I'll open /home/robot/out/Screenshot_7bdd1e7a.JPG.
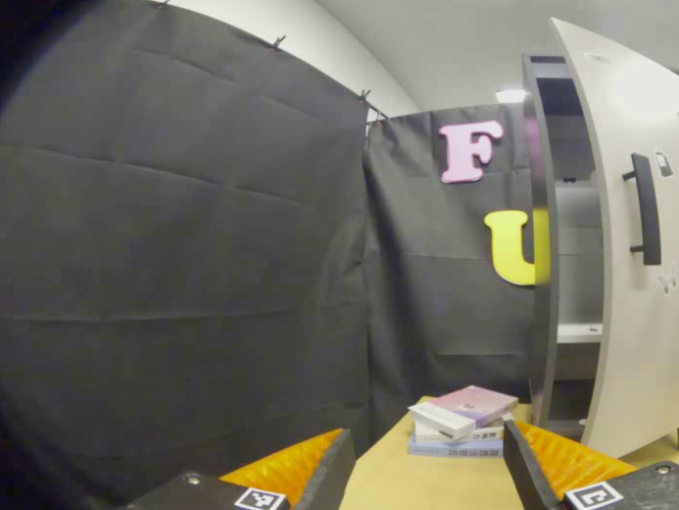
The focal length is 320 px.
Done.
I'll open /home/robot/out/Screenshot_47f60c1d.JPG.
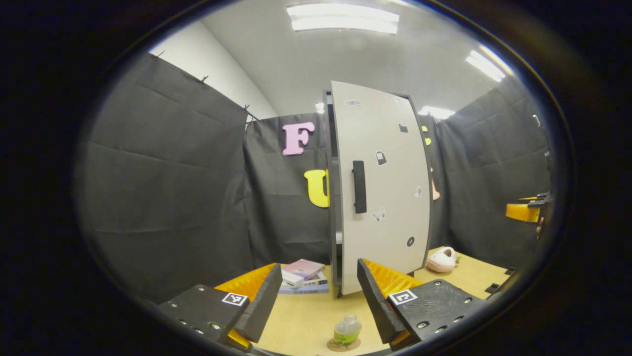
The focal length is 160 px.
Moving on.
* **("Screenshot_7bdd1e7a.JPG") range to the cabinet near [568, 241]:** 62.8 cm.
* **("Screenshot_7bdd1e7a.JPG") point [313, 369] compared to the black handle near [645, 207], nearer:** The black handle near [645, 207].
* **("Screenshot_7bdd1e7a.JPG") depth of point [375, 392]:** 118.2 cm.
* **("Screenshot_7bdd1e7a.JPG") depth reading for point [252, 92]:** 90.3 cm.
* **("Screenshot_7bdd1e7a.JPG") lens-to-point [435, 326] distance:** 108.5 cm.
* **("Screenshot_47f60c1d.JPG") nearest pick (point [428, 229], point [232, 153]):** Point [428, 229].
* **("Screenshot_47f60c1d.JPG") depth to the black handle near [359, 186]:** 40.8 cm.
